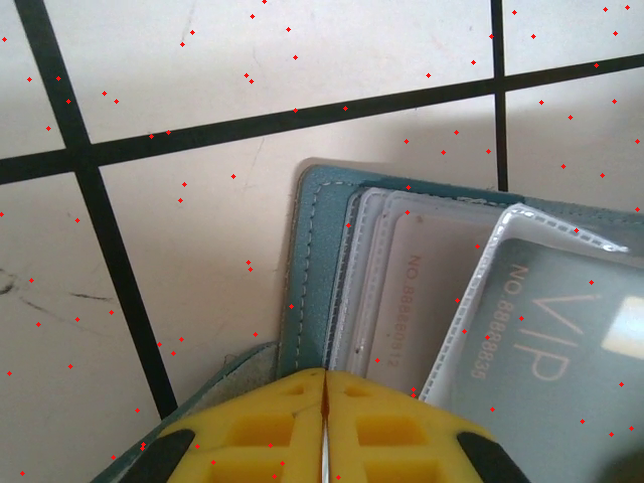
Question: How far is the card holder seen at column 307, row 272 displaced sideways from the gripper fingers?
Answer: Left by 0.4 centimeters

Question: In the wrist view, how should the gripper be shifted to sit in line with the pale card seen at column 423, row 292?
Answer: Right by 2.2 centimeters, up by 2.2 centimeters

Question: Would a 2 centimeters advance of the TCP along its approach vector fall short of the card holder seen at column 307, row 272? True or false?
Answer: False

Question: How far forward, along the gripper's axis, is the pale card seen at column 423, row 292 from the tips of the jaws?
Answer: Approx. 0.8 centimeters

